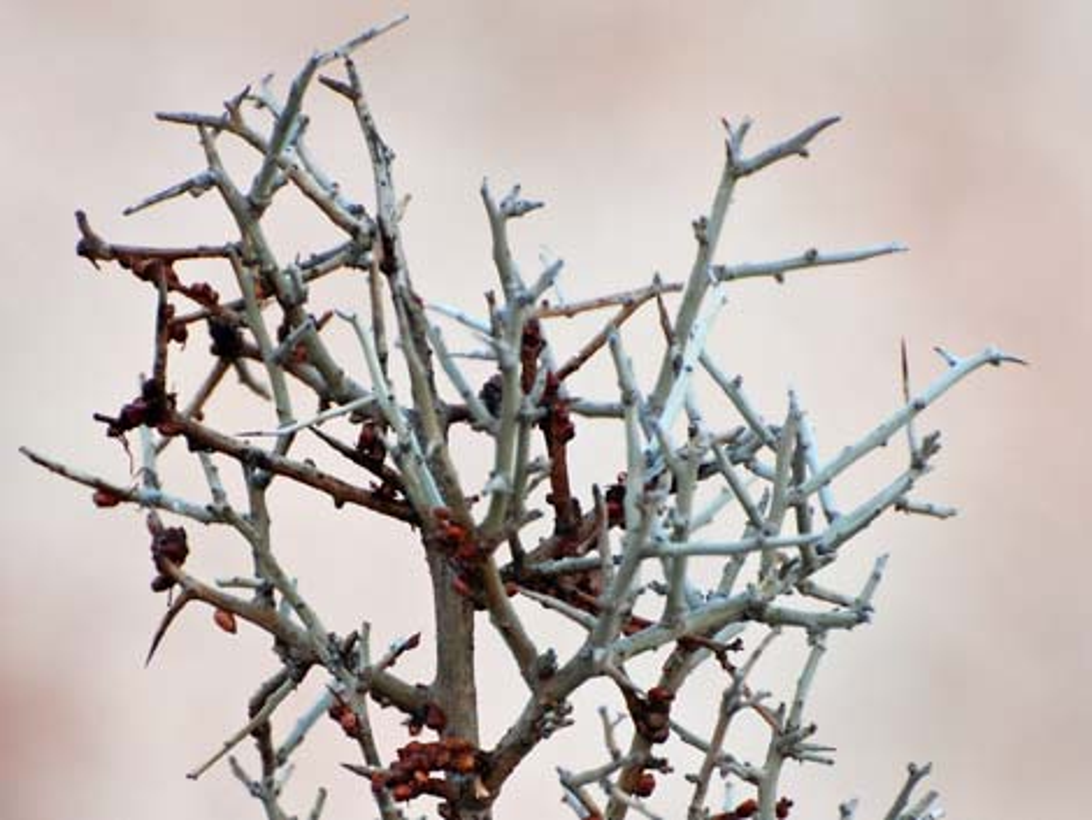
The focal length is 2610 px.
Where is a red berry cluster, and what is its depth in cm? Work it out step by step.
Position in the image: (426, 765)
Opposite edges: (372, 788), (477, 751)
Span in the image = sqrt((477 - 372)^2 + (788 - 751)^2) = 111 px
Actual span: about 2.5 cm
Depth = focal length * actual span / span in the image = 2610 * 2.5 / 111 = 58.8 cm
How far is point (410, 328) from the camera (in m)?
0.56
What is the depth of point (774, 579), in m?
0.56
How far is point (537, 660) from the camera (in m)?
0.57
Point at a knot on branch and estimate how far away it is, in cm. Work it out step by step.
Position in the image: (140, 410)
Opposite edges: (108, 428), (173, 393)
Span in the image = sqrt((173 - 108)^2 + (428 - 393)^2) = 74 px
Actual span: about 1.6 cm
Depth = focal length * actual span / span in the image = 2610 * 1.6 / 74 = 56.4 cm
